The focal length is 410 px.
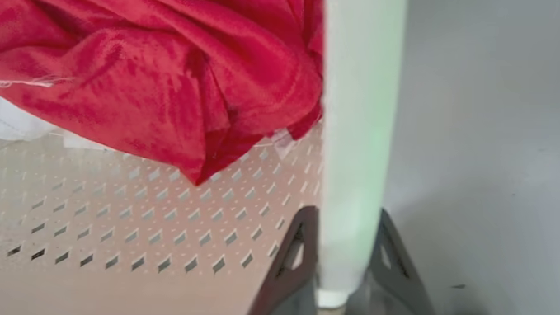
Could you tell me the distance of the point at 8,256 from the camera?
190mm

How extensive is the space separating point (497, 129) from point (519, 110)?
0.82 inches

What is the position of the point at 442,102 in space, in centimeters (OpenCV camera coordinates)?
(12.5, -4.3, 30.7)

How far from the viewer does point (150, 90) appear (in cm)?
18.9

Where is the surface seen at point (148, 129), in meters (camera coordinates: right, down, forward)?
(-0.059, -0.013, 0.197)

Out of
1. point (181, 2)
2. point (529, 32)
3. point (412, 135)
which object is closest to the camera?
point (181, 2)

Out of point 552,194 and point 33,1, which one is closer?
point 33,1

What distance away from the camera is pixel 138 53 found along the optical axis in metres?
0.183

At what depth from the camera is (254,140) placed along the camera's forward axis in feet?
0.716

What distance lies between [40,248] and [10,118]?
0.247ft

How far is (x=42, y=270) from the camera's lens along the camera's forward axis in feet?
0.602

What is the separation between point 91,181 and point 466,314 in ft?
1.220

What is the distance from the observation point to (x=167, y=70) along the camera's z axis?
0.605 ft

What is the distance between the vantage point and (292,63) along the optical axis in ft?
0.607

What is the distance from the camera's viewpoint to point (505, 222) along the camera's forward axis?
13.18 inches

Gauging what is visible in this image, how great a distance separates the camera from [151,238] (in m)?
0.198

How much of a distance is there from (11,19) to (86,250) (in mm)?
101

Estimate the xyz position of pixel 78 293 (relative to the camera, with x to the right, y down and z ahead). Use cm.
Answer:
(-8.2, 5.6, 17.4)

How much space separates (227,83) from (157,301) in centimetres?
9.8

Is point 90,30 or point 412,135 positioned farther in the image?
point 412,135

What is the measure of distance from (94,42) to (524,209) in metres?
0.328

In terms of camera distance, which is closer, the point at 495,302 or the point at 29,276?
the point at 29,276

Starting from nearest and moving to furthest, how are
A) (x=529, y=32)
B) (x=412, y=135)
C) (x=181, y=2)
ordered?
(x=181, y=2) → (x=529, y=32) → (x=412, y=135)
